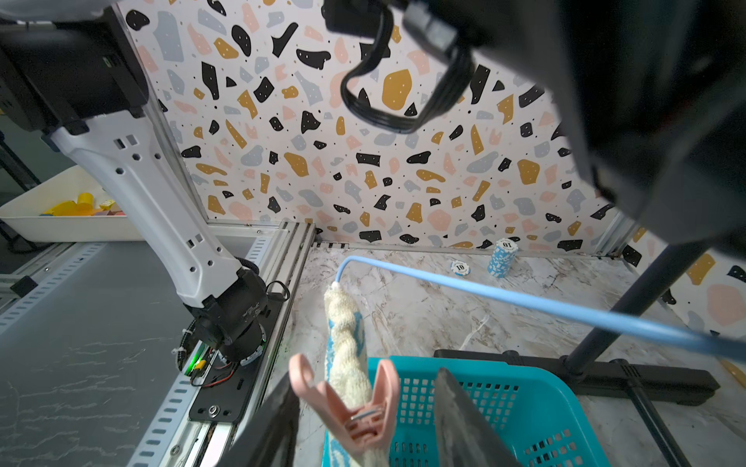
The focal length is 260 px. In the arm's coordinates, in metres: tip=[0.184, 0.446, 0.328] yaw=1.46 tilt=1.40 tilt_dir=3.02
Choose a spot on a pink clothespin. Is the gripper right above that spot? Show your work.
Pink clothespin: pixel (351, 412)
Where the gripper would land: (366, 406)
Offset right in the picture ≈ -0.007 m
Offset up in the picture ≈ -0.003 m
Picture right, in the arm's axes = (cos(yaw), sin(yaw)) = (cos(1.46), sin(1.46)) = (0.111, 0.994)
Picture up, in the arm's axes = (-sin(yaw), cos(yaw)) = (-0.994, 0.111)
Move = offset right * picture right + offset up * picture up = -0.007 * (0.111, 0.994) + (-0.003) * (-0.994, 0.111) = (0.002, -0.007) m
New position = tip + move = (0.184, 0.446) + (0.002, -0.007) = (0.186, 0.439) m
Length of the move = sqrt(0.002^2 + (-0.007)^2) = 0.007 m
Lined up (within 0.02 m)? 0.007 < 0.02, so yes
